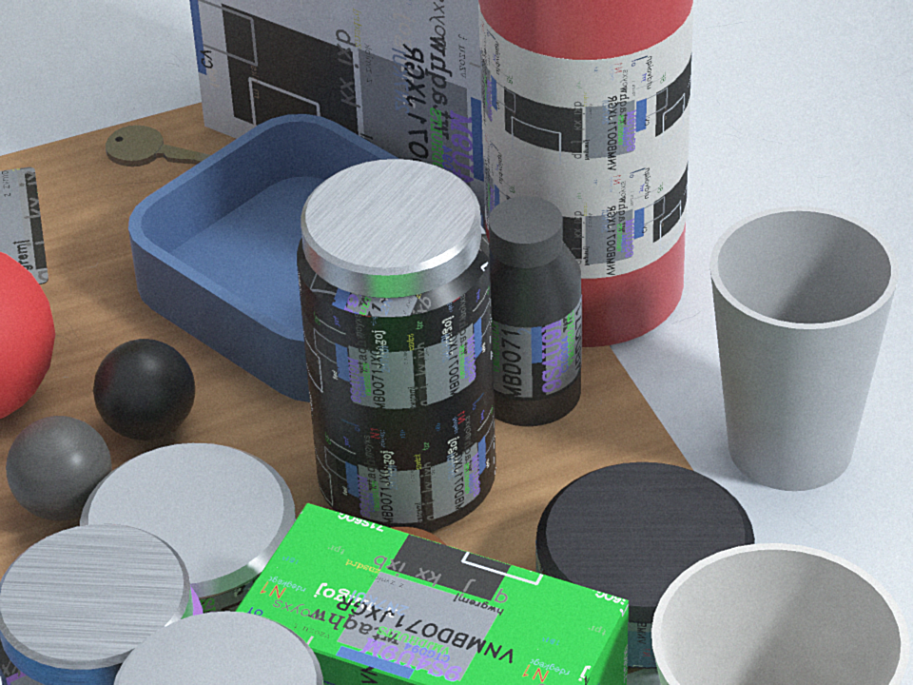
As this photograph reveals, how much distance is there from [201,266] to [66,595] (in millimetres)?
340

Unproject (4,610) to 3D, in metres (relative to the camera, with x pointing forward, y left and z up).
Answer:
(0.876, 0.150, -0.089)

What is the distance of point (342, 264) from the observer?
0.98 meters

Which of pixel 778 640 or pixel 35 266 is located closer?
pixel 778 640

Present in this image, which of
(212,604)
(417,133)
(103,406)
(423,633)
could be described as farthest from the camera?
(417,133)

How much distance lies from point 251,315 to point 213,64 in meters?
0.17

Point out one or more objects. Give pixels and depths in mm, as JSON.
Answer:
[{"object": "ball", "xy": [56, 466], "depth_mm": 1058}, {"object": "key", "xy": [145, 147], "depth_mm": 1263}]

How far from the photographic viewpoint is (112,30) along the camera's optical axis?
1.34 meters

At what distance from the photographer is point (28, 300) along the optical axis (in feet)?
3.61

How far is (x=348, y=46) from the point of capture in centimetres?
118.6

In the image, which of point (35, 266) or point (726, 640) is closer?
point (726, 640)

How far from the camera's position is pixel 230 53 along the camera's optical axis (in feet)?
4.05

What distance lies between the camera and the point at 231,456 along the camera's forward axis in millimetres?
1062

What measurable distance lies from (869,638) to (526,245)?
220 mm

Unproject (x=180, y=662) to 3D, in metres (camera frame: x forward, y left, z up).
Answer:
(0.836, 0.087, -0.101)

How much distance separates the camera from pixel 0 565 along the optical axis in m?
1.07

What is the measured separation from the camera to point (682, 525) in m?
1.03

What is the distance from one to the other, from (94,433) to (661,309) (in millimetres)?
256
